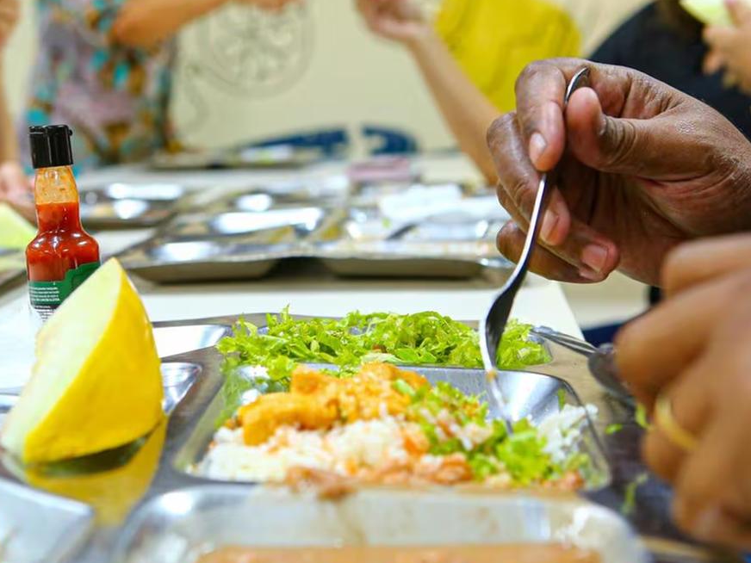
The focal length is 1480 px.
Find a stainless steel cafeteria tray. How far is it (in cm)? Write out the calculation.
Location: (316, 243)
Opposite edges: (118, 255), (493, 245)
Span in pixels = sqrt((493 - 118)^2 + (255 - 245)^2) = 375 px
Physical span ≈ 33.5 cm
Distance from the camera = focal length * physical span / span in pixels = 1480 * 33.5 / 375 = 132.2 cm
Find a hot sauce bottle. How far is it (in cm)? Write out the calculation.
Location: (56, 223)
Opposite edges: (52, 313), (53, 126)
Span in pixels = sqrt((53 - 52)^2 + (313 - 126)^2) = 187 px
Physical span ≈ 11.4 cm
Distance from the camera = focal length * physical span / span in pixels = 1480 * 11.4 / 187 = 90.2 cm
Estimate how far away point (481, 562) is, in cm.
69.1
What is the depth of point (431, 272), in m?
1.242
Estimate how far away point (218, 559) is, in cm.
70.5
